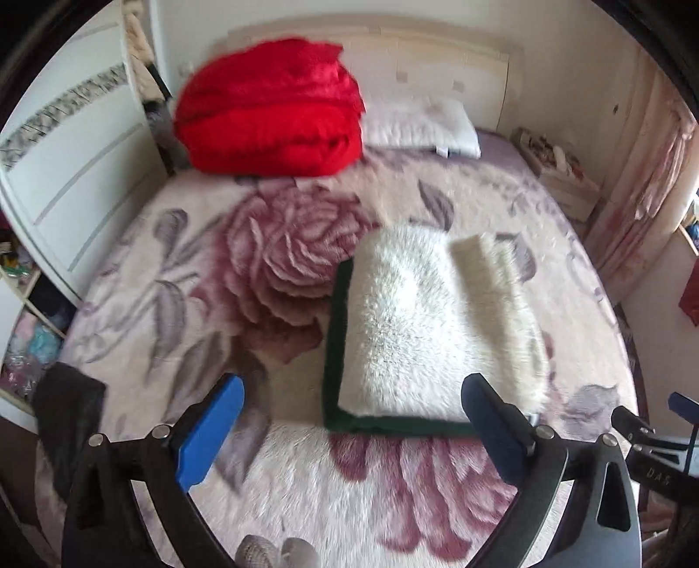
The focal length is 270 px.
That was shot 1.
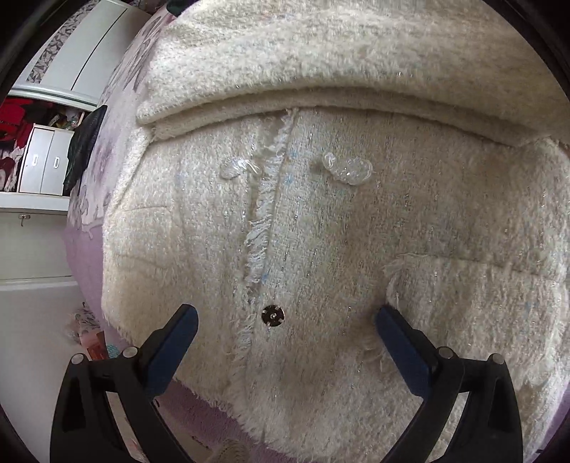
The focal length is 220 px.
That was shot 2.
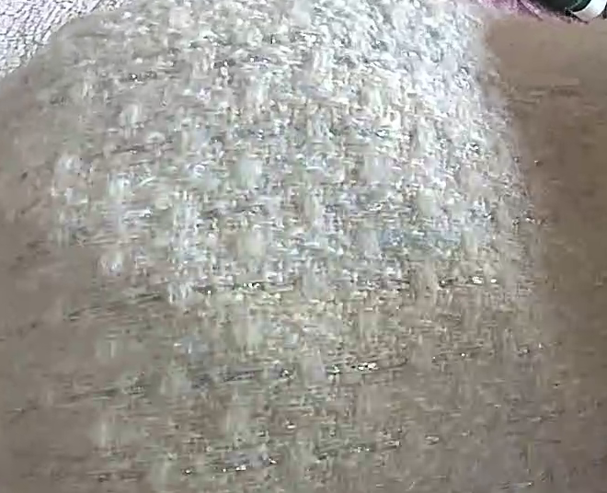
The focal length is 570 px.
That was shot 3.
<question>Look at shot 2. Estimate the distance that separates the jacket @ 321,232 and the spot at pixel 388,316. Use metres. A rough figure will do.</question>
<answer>approximately 0.06 metres</answer>
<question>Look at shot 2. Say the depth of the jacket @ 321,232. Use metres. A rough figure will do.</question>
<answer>approximately 0.13 metres</answer>
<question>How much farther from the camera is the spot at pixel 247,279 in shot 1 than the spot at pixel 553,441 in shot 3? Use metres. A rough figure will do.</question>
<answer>0.33 metres</answer>
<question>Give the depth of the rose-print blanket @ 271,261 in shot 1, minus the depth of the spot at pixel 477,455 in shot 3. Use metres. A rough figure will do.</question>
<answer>0.37 metres</answer>
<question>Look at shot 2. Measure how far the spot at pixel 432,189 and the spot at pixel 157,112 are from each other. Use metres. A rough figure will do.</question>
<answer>approximately 0.24 metres</answer>
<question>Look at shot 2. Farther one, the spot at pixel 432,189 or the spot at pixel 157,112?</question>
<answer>the spot at pixel 157,112</answer>
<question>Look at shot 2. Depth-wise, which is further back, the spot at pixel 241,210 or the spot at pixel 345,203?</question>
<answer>the spot at pixel 241,210</answer>
